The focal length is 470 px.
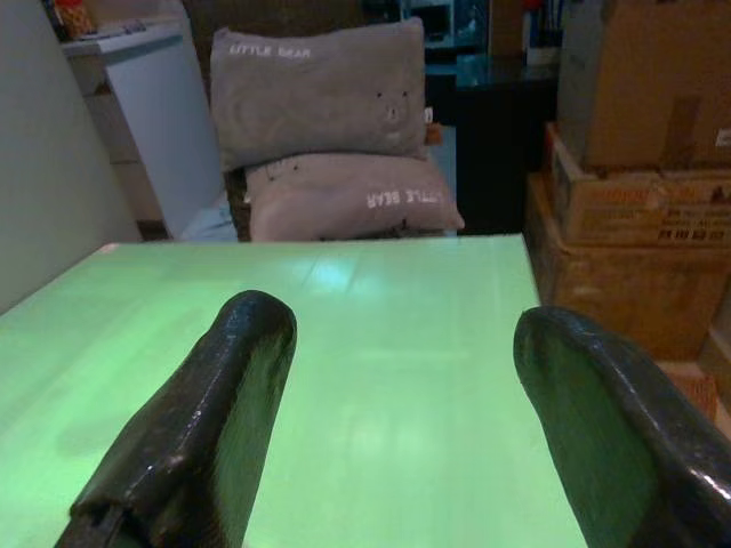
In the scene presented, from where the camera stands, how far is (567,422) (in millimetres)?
85

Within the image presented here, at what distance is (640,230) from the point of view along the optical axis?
3.014 feet

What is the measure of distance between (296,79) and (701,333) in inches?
39.99

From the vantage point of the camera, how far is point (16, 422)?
0.398m

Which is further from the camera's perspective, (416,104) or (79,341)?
(416,104)

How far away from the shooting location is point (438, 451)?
0.329m

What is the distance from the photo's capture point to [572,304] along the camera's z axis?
3.345ft

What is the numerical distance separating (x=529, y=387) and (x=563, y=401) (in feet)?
0.057

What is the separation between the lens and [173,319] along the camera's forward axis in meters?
0.516

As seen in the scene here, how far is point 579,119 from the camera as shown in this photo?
3.154 ft

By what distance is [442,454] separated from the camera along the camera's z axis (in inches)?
12.86

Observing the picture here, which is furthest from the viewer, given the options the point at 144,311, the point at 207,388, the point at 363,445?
the point at 144,311

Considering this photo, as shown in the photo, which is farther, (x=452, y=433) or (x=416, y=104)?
(x=416, y=104)

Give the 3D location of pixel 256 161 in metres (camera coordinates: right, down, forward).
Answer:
(-0.229, -0.231, 0.931)

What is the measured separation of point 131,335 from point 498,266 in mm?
413

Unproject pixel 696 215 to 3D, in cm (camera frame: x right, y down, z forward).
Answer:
(62.4, -11.8, 88.0)

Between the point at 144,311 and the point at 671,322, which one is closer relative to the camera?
the point at 144,311

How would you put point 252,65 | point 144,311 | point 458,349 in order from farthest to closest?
point 252,65 > point 144,311 > point 458,349

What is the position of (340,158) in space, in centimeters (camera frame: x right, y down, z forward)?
(-5.8, -23.4, 91.6)

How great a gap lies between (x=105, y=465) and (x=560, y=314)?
0.080m

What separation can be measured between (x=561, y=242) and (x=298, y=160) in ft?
1.888

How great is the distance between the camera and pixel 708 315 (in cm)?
98.5

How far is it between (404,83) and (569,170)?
1.266 ft
